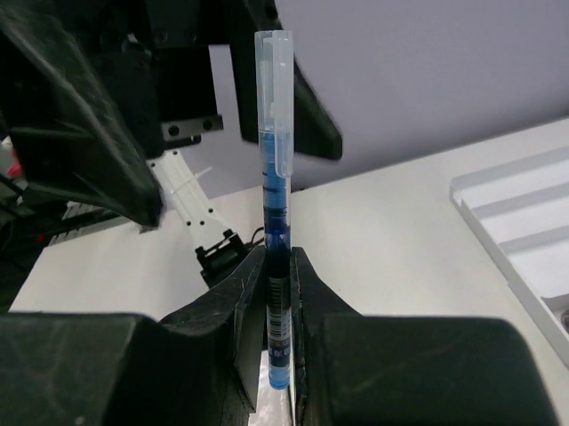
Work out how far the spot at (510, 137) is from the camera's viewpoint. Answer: Roughly 715 millimetres.
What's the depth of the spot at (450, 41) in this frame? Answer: Roughly 633 millimetres.
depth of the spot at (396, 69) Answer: Roughly 657 millimetres.
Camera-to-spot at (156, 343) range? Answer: Roughly 40 millimetres.
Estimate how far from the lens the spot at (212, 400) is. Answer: Roughly 63 millimetres.
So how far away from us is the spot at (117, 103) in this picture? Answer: Roughly 158 millimetres.
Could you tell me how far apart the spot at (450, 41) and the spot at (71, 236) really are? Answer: Roughly 967 millimetres.
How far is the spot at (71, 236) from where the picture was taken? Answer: Roughly 884 millimetres.
